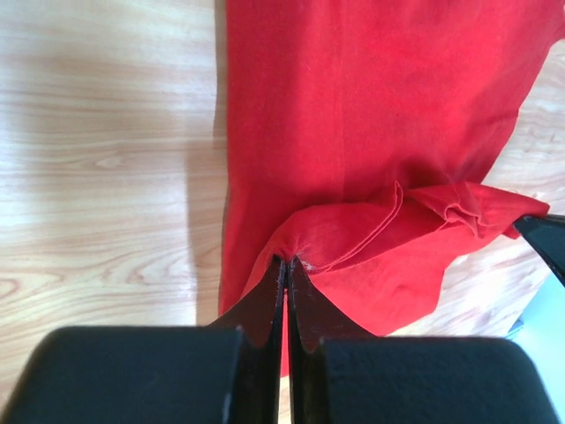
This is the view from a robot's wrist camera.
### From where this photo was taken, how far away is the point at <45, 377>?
I'd estimate 0.030m.

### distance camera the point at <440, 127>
The camera is 0.227m from the point at <440, 127>.

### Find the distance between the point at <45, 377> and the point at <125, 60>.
About 0.137m, straight-line.

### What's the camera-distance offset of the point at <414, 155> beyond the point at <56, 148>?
Just about 0.080m.

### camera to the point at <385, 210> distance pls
It's 0.189m away.

